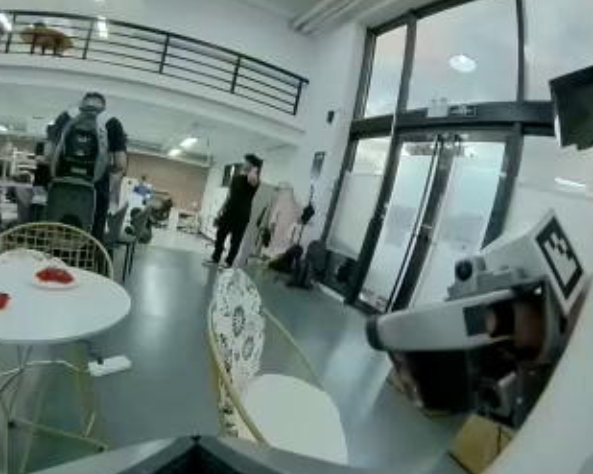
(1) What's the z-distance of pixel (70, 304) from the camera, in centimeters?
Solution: 51.1 centimeters.
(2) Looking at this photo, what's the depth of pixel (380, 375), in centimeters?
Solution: About 232.3 centimeters.
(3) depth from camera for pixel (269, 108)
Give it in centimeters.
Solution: Pixel (269, 108) sits about 502.7 centimeters away.
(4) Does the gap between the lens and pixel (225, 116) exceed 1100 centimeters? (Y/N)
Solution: N.
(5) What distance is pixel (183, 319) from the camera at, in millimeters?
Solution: Somewhere near 2133 millimeters.
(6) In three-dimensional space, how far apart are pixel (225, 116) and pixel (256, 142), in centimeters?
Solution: Roughly 94.0 centimeters.
